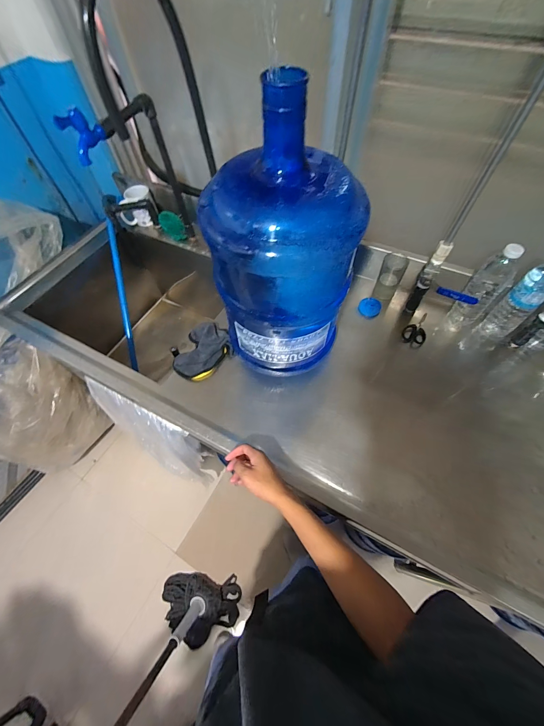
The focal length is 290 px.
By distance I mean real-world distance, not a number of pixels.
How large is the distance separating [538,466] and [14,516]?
73.36 inches

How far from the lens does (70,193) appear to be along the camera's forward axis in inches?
38.97

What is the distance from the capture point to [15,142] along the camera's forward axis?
81.9 centimetres

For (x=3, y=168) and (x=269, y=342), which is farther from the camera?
(x=3, y=168)

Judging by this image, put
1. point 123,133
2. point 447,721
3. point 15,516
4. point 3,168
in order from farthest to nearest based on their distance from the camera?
point 15,516, point 3,168, point 123,133, point 447,721

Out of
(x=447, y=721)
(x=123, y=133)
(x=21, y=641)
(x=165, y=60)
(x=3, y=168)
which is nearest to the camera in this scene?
(x=447, y=721)

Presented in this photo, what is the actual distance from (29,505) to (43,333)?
1040mm

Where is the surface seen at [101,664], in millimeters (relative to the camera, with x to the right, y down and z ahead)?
(-609, 1078, 1021)

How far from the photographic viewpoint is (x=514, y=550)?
480 mm

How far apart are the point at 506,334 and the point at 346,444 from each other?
47.6cm

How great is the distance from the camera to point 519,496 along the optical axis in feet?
1.681

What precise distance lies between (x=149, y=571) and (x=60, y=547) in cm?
43.5

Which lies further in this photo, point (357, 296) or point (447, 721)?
point (357, 296)

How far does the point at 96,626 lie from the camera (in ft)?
3.618

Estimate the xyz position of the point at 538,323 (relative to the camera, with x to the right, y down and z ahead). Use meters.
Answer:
(0.571, -0.084, 0.609)

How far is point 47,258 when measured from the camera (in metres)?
0.933

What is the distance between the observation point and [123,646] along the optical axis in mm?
1027

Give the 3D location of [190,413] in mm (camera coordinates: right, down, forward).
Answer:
(-177, 110, 621)

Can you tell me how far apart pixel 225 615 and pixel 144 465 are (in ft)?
2.400

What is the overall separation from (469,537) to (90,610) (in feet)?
4.728

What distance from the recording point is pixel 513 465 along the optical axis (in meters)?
0.529

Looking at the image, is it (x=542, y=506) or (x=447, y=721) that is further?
(x=542, y=506)

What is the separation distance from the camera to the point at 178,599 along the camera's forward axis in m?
1.086
